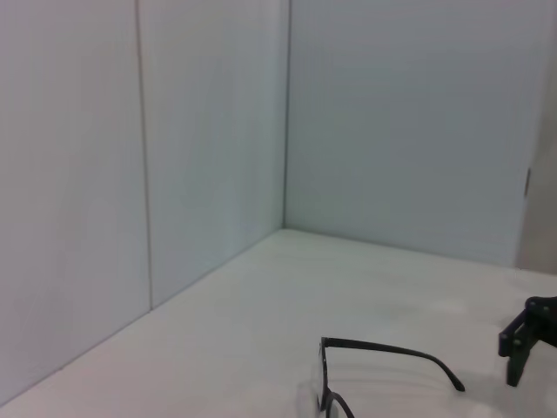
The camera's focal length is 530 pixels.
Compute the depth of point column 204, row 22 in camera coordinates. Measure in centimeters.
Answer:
About 65.5 cm
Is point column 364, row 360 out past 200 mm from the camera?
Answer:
Yes
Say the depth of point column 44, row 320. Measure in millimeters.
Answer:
About 492 mm
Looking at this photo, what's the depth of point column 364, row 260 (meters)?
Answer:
About 0.839 m
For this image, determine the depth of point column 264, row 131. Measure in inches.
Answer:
About 33.8 in
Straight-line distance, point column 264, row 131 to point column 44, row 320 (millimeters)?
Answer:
About 475 mm
